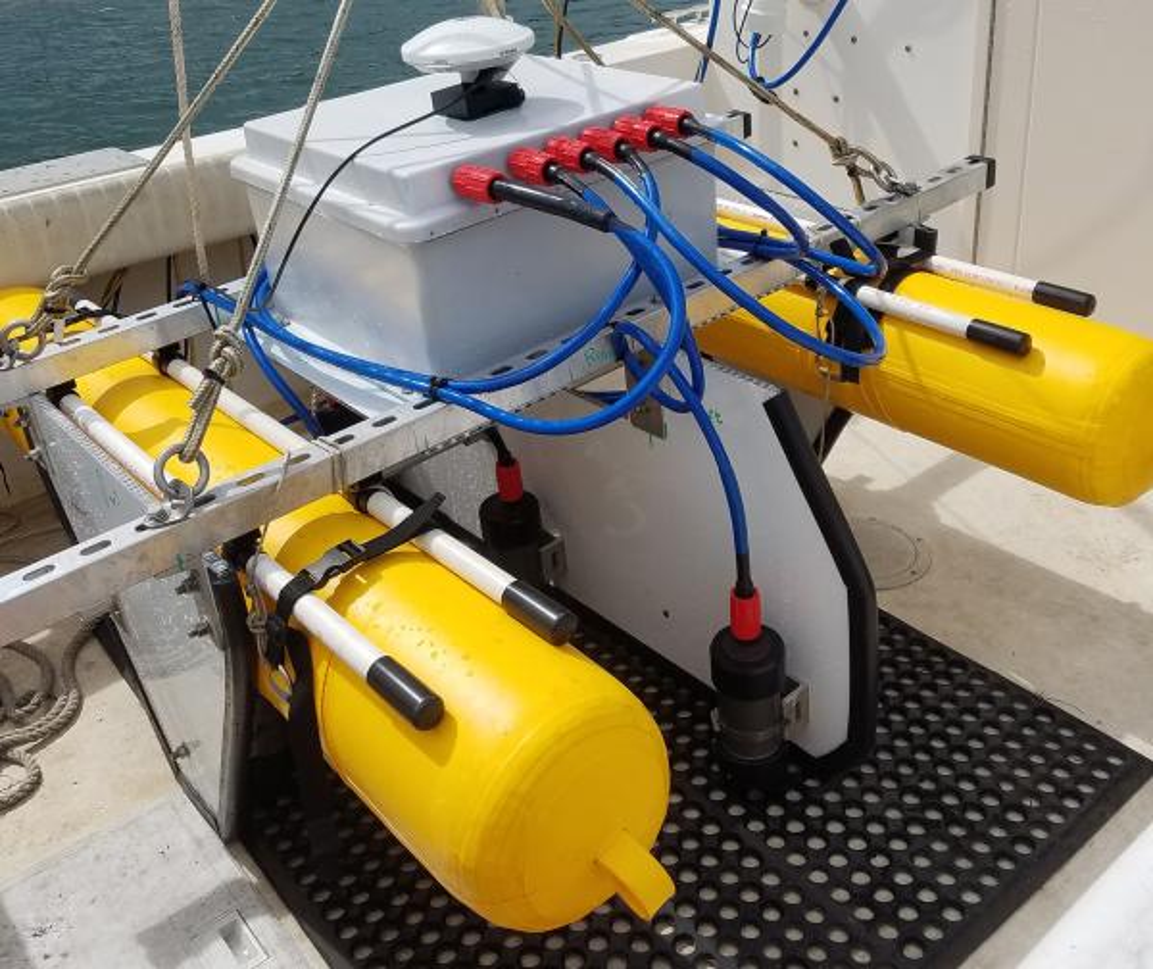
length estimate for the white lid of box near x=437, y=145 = 0.46 metres
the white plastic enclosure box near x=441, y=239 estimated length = 0.43 metres
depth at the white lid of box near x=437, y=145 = 1.67 metres
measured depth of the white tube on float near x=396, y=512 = 1.67 metres
